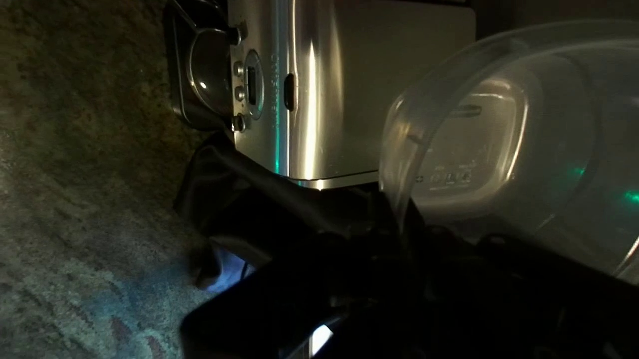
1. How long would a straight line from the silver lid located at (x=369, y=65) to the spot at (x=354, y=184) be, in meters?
Roughly 0.107 m
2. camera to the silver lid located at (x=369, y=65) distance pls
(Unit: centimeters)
Roughly 31.8 cm
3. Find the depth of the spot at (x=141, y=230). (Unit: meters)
Roughly 0.605 m
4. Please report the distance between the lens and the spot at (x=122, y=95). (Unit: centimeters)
Roughly 53.1 cm
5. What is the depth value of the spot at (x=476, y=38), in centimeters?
Roughly 36.5 cm
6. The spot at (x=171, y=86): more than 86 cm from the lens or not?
No
